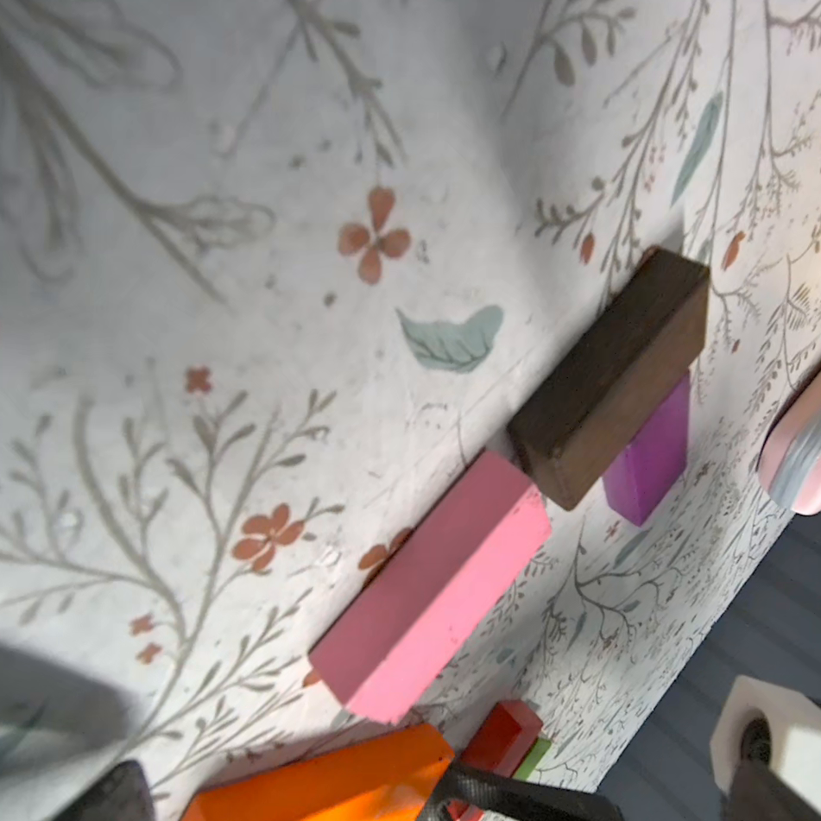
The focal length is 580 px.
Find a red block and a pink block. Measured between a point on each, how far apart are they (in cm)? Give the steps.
Red block: pixel (510, 729), depth ≈ 23.7 cm
Pink block: pixel (413, 617), depth ≈ 12.3 cm
Difference in the image plane ≈ 7.8 cm
Depth difference = 23.7 − 12.3 = 11.4 cm
Distance = √(difference in the image plane² + depth difference²) = √(7.8² + 11.4²) = 13.8 cm
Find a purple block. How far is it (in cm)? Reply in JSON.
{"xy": [648, 466], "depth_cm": 18.2}
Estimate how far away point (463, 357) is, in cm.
11.4
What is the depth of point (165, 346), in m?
0.072
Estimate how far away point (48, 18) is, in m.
0.051
